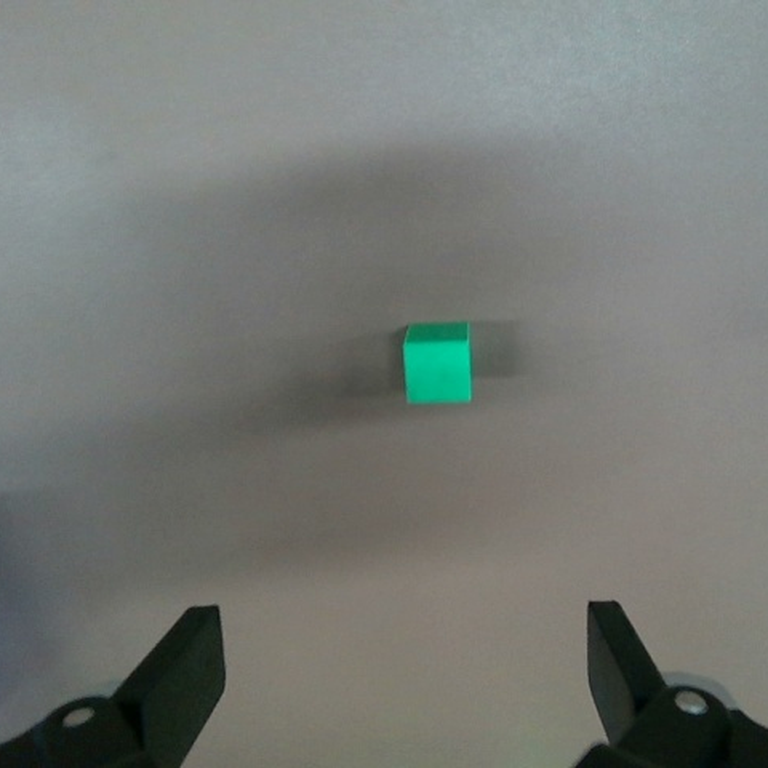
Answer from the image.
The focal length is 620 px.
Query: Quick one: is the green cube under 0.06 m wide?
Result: Yes
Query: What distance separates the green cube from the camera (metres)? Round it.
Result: 0.34 m
